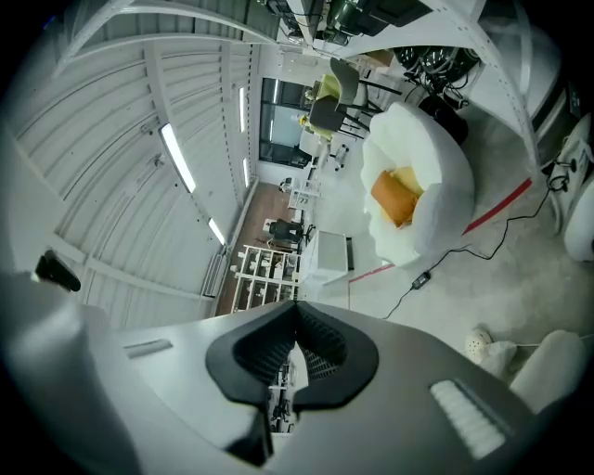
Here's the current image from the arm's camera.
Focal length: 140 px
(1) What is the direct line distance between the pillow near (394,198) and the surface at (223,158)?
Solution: about 4.28 m
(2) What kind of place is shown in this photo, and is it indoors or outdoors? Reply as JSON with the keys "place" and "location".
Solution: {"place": "workshop or lab", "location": "indoors"}
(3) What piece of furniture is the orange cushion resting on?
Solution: A white sofa
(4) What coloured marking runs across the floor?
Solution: A red line
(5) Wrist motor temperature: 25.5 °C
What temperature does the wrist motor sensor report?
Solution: The wrist motor temperature is 25.5 °C.
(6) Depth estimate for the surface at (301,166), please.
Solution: about 6.02 m
